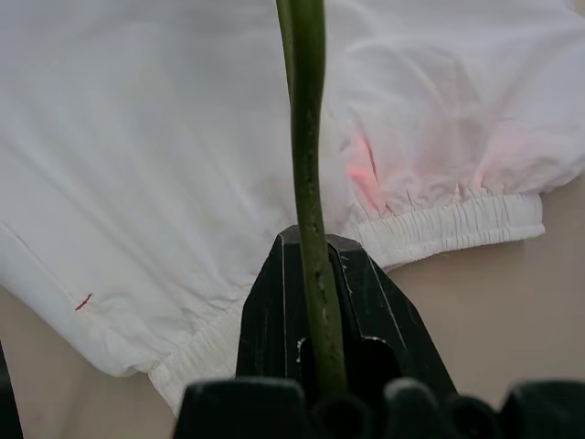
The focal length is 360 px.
Operator: Kindly provide the distance between point (122, 296) and point (553, 178). I need it in centimeters. Round it. Digits only.
Robot: 20
Operator: Point (214, 260) to point (154, 293), how far (centimeters)? Round it. Digits only.
Robot: 3
Operator: What's the straight distance from point (259, 295) over to point (458, 247) (centimeters)? Round it. Digits only.
Robot: 12
Operator: Who is nearer to the camera, point (259, 295) or point (122, 296)?
Robot: point (259, 295)
Operator: So how far away from us is point (120, 315) in this picture (centimeters)? Round it. Digits only.
Robot: 16
Operator: Along the viewing direction, how far away is point (458, 247) (centimeters)? Round it. Digits only.
Robot: 16
